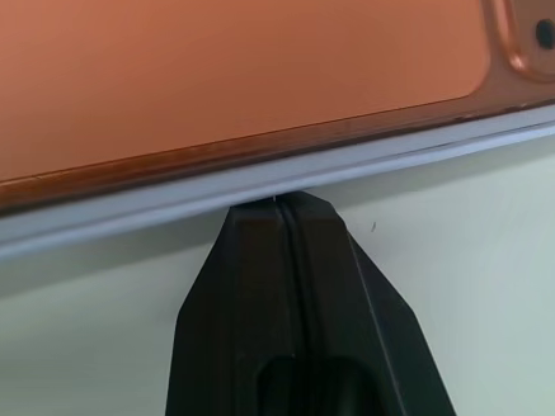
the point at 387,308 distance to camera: 0.07 m
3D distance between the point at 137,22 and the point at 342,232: 0.05 m
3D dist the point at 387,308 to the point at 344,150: 0.03 m
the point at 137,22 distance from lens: 0.08 m
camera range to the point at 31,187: 0.07 m
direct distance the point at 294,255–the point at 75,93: 0.04 m
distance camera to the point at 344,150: 0.09 m
